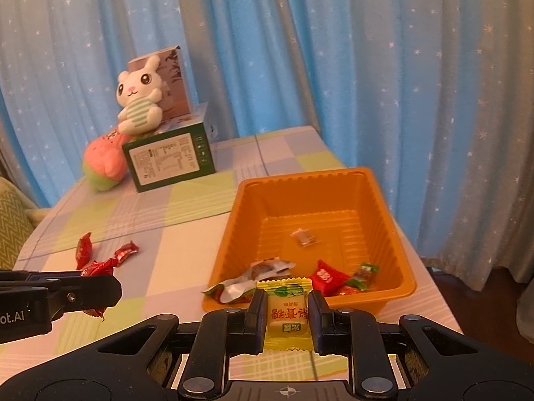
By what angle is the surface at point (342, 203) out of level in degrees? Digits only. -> 72
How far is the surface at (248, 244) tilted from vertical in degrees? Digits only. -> 17
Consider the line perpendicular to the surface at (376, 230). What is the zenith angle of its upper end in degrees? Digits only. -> 77
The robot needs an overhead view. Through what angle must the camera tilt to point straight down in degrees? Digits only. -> 59
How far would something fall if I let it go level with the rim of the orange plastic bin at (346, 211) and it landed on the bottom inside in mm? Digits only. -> 68
